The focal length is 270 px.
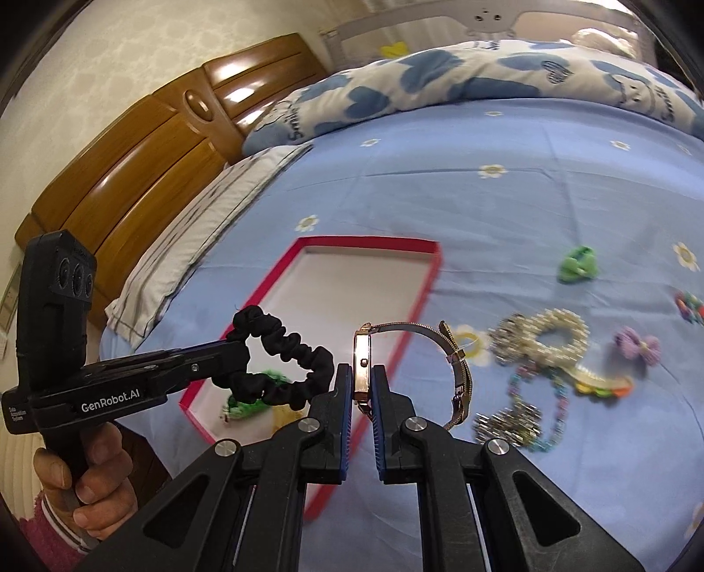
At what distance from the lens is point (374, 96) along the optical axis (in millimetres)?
647

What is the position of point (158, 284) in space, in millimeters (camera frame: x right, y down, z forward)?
(-449, -38, 488)

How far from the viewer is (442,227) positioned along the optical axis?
0.32 metres

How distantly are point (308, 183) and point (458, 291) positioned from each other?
452mm

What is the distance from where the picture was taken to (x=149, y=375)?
101 millimetres

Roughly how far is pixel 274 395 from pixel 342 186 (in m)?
0.43

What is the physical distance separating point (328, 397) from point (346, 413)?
1.1cm

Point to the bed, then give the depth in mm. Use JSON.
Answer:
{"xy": [506, 211], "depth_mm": 291}

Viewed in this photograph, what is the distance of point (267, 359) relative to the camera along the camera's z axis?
28.9cm

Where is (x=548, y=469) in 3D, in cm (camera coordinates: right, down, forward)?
(13.3, 11.6, 12.6)

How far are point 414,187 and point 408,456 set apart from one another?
403 mm

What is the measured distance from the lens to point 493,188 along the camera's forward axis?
1.068 feet

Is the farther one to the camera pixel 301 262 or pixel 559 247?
pixel 301 262

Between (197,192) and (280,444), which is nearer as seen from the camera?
(280,444)

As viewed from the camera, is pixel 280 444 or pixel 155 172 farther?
pixel 155 172

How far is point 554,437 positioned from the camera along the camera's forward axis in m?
0.14

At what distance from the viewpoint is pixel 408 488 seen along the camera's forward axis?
0.16m

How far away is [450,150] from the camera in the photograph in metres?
0.43
